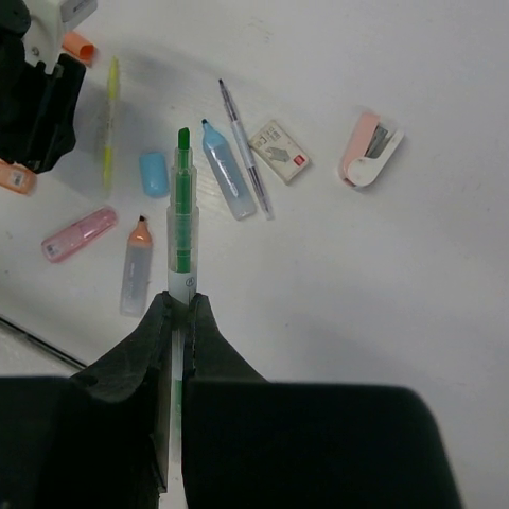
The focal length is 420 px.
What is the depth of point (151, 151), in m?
0.424
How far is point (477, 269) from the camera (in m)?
0.380
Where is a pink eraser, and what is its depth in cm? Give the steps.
Pixel: (77, 235)
Edge pixels: (44, 255), (116, 214)
Apparent size = √((116 − 44)² + (255 − 214)²) = 83 px
True size ≈ 8.7 cm
Depth = focal length × true size / apparent size = 420 × 8.7 / 83 = 44.0 cm
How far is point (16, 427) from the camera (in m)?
0.031
